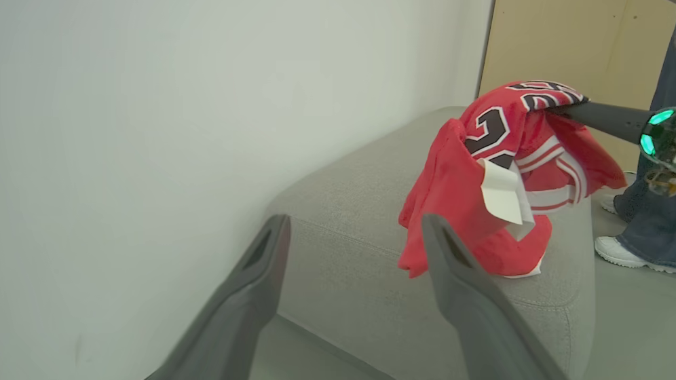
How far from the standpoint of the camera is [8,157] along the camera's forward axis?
0.364 meters

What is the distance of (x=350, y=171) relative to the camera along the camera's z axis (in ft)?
2.162

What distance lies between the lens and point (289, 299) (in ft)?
1.952

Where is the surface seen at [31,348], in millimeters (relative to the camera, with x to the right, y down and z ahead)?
(-398, 206, 440)

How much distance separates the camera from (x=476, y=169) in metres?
0.252

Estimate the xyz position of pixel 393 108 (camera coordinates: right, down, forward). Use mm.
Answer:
(180, -259, 1046)

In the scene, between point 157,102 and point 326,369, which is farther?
point 326,369

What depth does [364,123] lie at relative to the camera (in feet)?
3.045

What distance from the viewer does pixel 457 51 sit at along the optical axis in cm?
133.7

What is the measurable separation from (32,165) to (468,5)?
1.451 meters

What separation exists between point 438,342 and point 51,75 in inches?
22.17

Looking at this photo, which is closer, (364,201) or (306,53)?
(364,201)

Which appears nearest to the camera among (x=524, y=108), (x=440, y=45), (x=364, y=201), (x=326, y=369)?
(x=524, y=108)

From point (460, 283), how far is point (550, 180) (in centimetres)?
25.0

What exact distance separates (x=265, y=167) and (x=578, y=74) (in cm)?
159.4

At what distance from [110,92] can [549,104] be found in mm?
490

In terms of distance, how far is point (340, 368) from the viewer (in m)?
0.651

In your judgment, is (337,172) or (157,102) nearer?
(157,102)

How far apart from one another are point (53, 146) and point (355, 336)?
18.69 inches

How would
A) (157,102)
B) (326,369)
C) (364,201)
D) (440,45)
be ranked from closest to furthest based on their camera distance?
1. (157,102)
2. (364,201)
3. (326,369)
4. (440,45)

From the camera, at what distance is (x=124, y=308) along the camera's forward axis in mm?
534

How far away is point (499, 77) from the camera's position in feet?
5.395

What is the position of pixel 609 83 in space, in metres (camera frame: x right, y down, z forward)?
(1.268, -0.500, 1.413)
